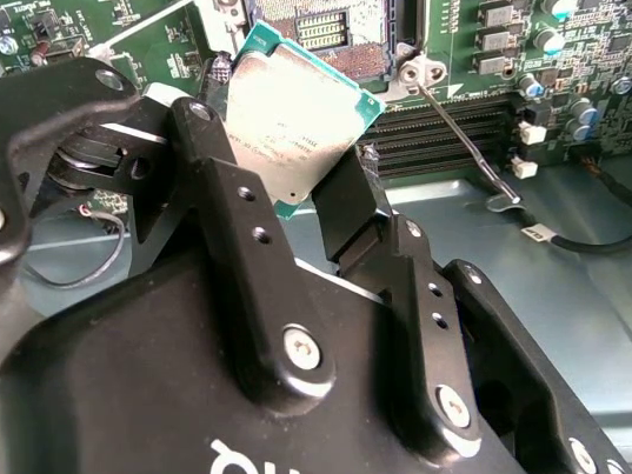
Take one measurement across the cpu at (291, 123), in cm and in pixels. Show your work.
True size ≈ 4.4 cm
Edge pixels: (231, 70), (335, 162)
Size in pixels = √((335 − 231)² + (162 − 70)²) = 139 px
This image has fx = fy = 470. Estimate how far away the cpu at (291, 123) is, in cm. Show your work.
Depth = focal length × true size ÷ size in pixels = 470 × 4.4 ÷ 139 = 14.9 cm
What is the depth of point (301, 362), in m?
0.066
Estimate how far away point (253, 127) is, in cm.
14.5
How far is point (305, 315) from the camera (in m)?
0.074
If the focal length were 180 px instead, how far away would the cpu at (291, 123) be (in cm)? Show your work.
Depth = focal length × true size ÷ size in pixels = 180 × 4.4 ÷ 139 = 5.7 cm
